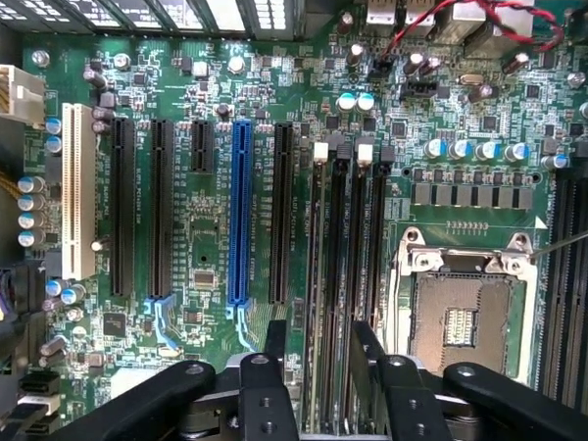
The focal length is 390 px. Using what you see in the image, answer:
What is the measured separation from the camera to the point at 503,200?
7.58 inches

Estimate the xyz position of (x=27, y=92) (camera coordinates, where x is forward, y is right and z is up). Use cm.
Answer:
(17.8, -12.5, 6.0)

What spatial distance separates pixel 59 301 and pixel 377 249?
16.6 centimetres

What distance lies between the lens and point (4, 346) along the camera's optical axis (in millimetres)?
146

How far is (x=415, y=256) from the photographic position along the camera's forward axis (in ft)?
0.642

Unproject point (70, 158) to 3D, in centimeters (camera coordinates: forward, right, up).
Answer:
(18.3, -10.8, 3.0)

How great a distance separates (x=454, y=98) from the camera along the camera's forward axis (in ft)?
0.640

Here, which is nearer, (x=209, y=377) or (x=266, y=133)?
(x=209, y=377)

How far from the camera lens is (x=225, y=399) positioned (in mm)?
95

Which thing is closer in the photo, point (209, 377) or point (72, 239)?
point (209, 377)

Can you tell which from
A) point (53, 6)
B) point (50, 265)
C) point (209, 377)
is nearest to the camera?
point (209, 377)

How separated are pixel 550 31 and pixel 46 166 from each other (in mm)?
262

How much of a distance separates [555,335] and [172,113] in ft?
0.754

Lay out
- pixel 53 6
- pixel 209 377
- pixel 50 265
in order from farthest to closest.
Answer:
pixel 50 265 > pixel 53 6 > pixel 209 377

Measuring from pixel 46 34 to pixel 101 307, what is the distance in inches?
5.64

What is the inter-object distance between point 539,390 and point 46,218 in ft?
0.902

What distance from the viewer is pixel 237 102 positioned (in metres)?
0.196

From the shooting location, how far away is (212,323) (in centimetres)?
20.3

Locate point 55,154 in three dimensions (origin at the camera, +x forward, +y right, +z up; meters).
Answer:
(0.196, -0.123, 0.034)

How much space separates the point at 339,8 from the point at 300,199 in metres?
0.097

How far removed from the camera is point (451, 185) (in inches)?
7.60

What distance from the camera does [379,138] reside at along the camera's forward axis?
0.645 feet
